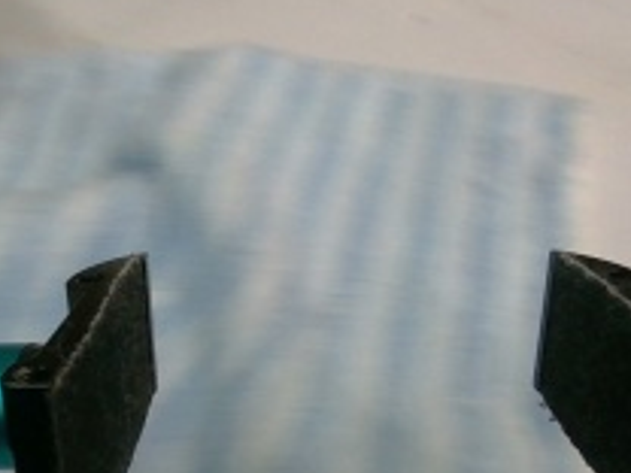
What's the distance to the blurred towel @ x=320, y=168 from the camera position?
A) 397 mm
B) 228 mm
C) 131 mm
B
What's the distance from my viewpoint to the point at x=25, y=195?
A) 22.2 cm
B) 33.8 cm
A
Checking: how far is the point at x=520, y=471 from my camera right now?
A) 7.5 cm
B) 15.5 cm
B
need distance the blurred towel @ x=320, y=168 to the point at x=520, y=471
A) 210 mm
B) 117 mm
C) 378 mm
B
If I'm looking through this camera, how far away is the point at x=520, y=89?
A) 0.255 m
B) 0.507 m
A
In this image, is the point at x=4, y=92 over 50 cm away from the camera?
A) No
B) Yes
A
